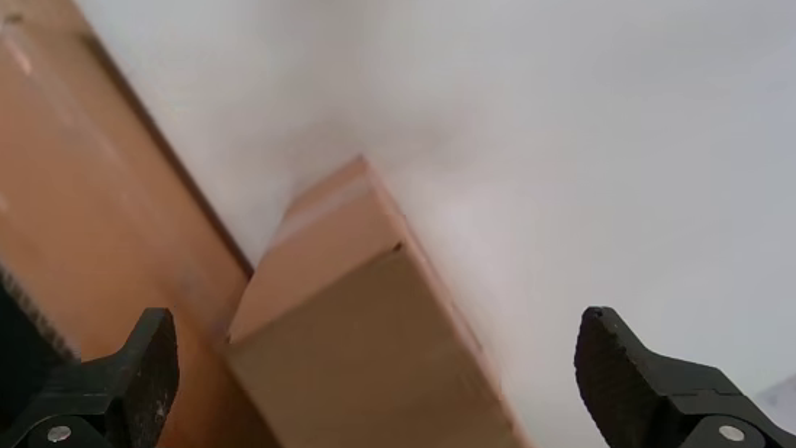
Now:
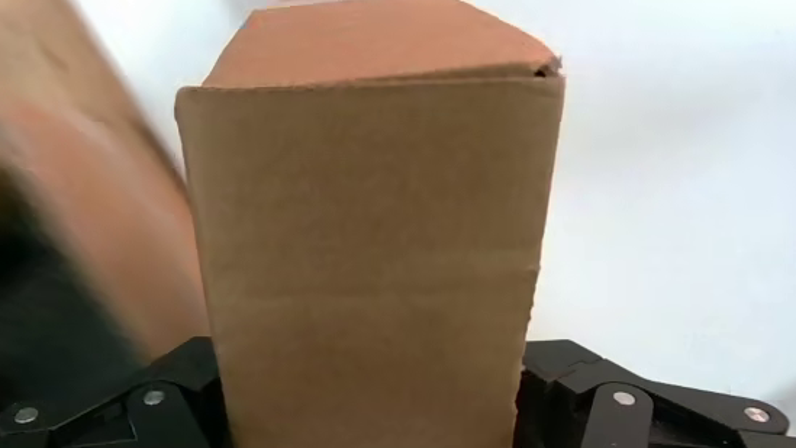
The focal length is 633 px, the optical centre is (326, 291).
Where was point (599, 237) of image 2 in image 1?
[640, 173]
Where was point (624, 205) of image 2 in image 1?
[671, 134]
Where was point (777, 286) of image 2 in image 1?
out of view
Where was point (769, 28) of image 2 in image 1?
out of view
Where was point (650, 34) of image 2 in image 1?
out of view
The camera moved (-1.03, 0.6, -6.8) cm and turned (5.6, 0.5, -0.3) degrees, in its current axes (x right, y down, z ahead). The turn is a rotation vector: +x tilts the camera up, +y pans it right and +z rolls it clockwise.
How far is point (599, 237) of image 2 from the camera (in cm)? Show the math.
Match in image 1: (640, 173)
Lens distortion: small
Without the rotation = (640, 173) rotated by (-5.6, -0.5, 0.3) degrees = (630, 238)
Shift in x = 630 - 599 = 31 px
Pixels from centre = 630 - 326 = 304 px
Depth = (focal length * move right - pixels from centre * move ahead) / shift = (633 * (-1.03) - 304 * (-6.8)) / 31 = (-651.99 - (-2067.2)) / 31 = 1415.21 / 31 = 45.7 cm
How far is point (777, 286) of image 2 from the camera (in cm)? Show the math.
Match in image 1: out of view, so can't triangulate
Depth ~ 48.2 cm
